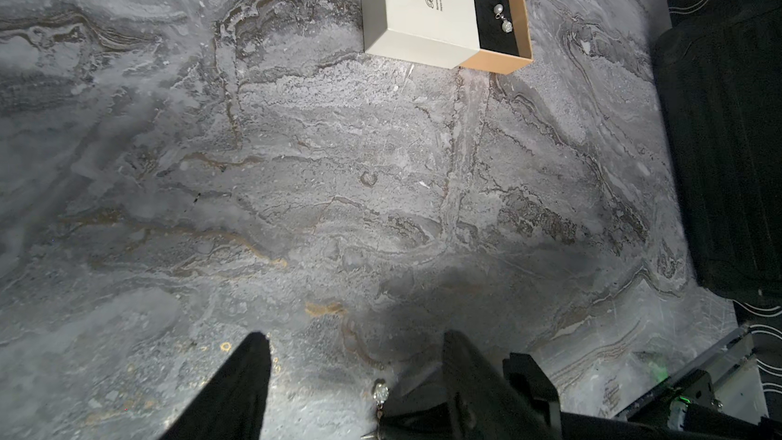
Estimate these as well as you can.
Prompt: quick check: the tiny silvery earring located at (499, 7) left or right of the tool tip
Answer in a sentence.
Response: The tiny silvery earring located at (499, 7) lies to the gripper's right.

Prompt: Question for the scene: gripper goes 8 inches ahead in its facing direction — is the tiny silvery earring located at (499, 7) still beyond it? Write 1 for yes and 0 for no.
Response: 1

